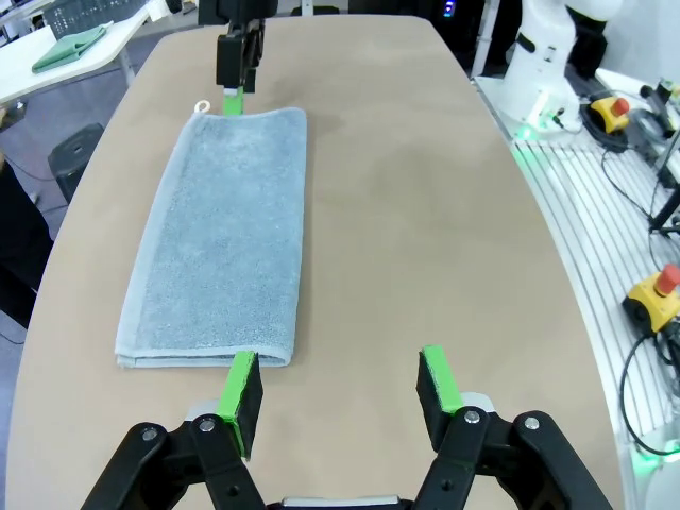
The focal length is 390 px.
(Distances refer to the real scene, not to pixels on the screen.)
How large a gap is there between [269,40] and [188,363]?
24.16 inches

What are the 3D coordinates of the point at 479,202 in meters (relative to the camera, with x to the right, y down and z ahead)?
(0.162, -0.069, 0.422)

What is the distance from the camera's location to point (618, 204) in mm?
626

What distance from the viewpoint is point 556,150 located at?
69.9 centimetres

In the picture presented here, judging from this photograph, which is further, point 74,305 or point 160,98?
point 160,98

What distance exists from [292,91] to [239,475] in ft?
1.826

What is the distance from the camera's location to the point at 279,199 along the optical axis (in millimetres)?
419

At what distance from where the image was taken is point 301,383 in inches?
12.22

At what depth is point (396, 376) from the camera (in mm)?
314

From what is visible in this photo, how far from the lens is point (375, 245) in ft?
1.270

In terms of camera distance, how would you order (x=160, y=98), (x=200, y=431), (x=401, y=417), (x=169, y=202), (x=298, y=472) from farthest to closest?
(x=160, y=98) → (x=169, y=202) → (x=401, y=417) → (x=298, y=472) → (x=200, y=431)

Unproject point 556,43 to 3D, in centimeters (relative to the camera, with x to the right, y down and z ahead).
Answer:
(40.8, -41.2, 56.0)

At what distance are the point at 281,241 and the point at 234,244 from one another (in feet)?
0.158

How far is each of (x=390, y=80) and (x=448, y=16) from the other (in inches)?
86.70

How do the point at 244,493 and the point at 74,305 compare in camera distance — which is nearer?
the point at 244,493

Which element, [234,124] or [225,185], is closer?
[225,185]

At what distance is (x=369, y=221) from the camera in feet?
1.322

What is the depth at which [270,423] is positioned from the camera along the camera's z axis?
0.291 metres

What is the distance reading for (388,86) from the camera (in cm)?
55.2

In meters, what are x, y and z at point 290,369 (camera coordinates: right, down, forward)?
(-0.041, 0.091, 0.318)

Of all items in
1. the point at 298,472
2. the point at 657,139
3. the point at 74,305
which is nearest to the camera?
the point at 298,472

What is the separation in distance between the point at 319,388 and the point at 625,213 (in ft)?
2.270

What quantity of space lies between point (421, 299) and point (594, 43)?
298.6 centimetres
